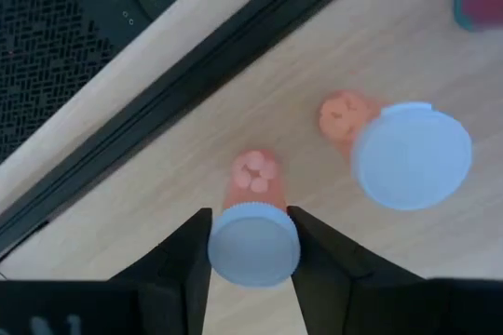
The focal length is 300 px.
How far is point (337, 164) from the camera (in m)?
0.136
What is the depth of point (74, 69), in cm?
43.4
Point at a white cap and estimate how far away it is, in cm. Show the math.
Pixel: (413, 145)
Edges: (375, 120), (449, 194)
Apparent size = sqrt((449 - 375)^2 + (194 - 120)^2) = 105 px
True size ≈ 2.6 cm
Distance = focal length * true size / apparent size = 300 * 2.6 / 105 = 7.4 cm
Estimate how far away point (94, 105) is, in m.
0.179
